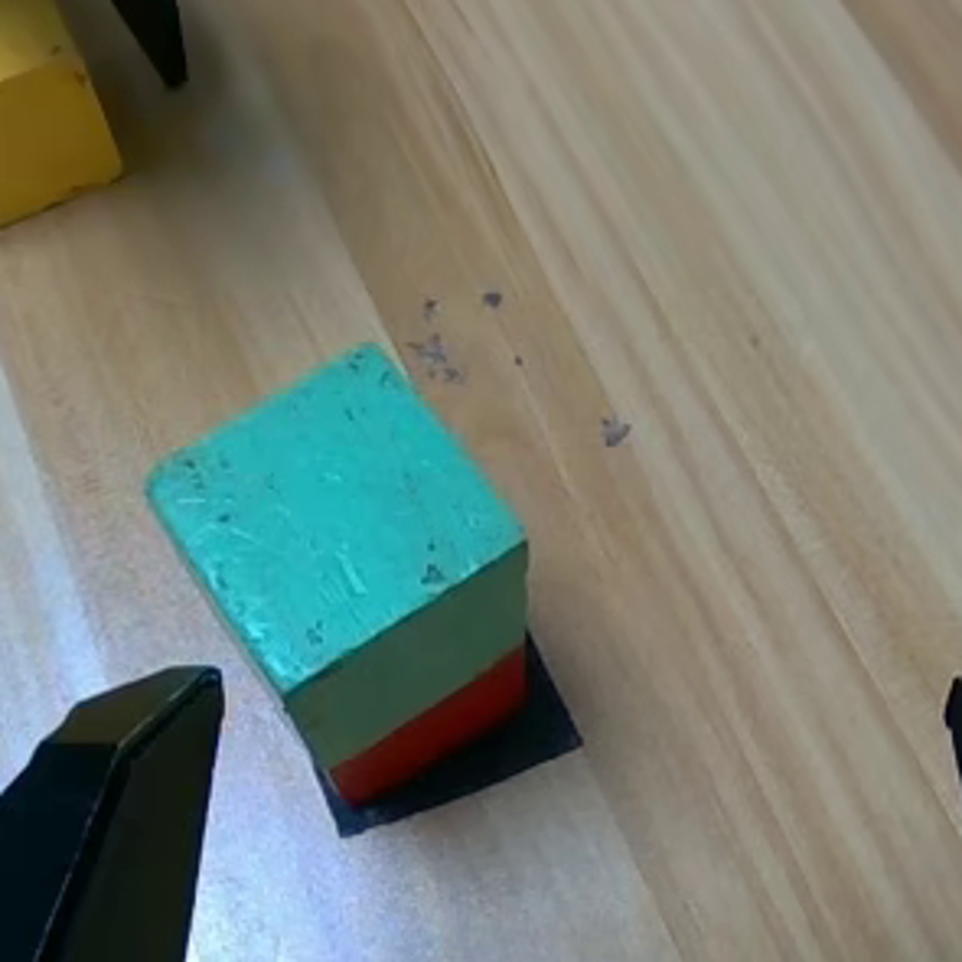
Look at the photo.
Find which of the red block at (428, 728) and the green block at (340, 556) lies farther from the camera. I think the red block.
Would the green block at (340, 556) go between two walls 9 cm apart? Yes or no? yes
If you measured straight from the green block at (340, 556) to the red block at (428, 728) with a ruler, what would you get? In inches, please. Approximately 2.2 in.
